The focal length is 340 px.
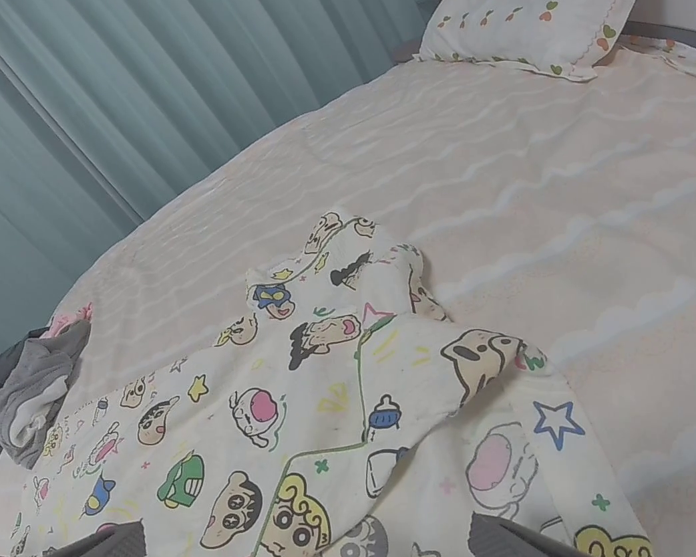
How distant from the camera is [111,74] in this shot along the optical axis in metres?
1.161

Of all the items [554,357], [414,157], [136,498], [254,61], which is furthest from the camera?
[254,61]

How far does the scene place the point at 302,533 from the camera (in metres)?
0.138

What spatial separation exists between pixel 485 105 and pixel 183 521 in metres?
0.608

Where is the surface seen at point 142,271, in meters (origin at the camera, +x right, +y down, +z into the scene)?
(-0.457, -0.032, 0.704)

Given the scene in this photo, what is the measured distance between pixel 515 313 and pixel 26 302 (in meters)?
2.411

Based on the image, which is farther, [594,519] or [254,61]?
[254,61]

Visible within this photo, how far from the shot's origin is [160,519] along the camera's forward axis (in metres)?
0.185

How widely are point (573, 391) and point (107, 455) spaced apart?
37.4 centimetres

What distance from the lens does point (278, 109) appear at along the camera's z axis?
1.409 meters

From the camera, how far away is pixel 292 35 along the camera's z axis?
4.152 ft

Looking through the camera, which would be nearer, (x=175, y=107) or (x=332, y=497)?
(x=332, y=497)

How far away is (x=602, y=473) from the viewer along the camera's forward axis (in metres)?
0.118

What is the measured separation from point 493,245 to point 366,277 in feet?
0.346

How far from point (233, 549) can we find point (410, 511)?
0.107 metres

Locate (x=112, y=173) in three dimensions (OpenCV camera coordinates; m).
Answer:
(-1.039, -0.525, 1.365)

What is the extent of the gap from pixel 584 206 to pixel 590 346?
0.420 feet

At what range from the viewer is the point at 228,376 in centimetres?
26.1

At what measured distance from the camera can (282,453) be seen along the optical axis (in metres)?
0.193

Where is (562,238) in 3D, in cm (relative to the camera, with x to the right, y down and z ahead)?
(15.1, -3.3, 23.3)

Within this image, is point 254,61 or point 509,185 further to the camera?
point 254,61

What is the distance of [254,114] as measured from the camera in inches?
55.11

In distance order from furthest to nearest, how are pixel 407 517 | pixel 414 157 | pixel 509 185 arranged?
pixel 414 157 > pixel 509 185 > pixel 407 517
